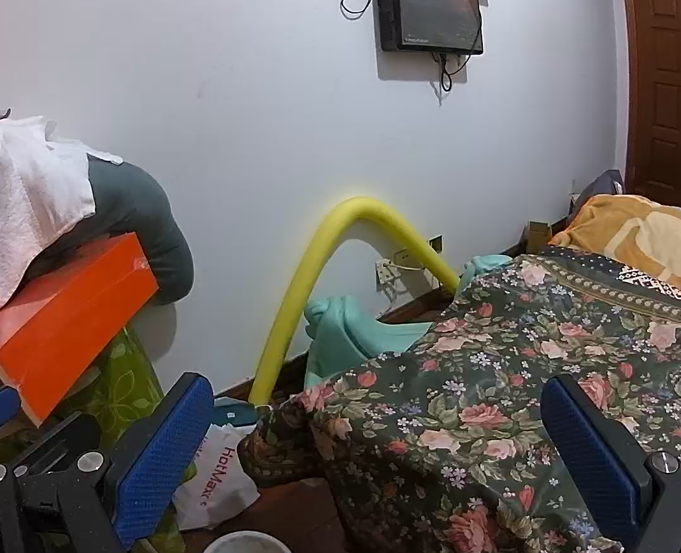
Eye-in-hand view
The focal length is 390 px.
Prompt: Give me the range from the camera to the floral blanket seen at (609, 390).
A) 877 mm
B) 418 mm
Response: B) 418 mm

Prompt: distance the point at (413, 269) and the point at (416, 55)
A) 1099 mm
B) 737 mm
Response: B) 737 mm

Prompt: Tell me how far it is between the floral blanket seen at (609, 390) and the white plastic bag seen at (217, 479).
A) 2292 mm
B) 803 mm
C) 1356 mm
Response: B) 803 mm

